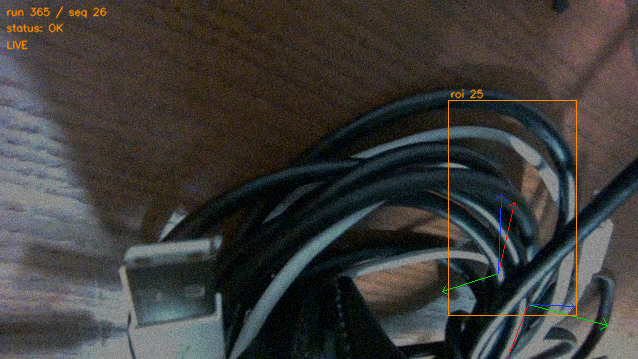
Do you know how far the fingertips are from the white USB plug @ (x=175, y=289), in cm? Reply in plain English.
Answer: Distance from the claw tips to the white USB plug @ (x=175, y=289) is estimated at 5.2 cm.
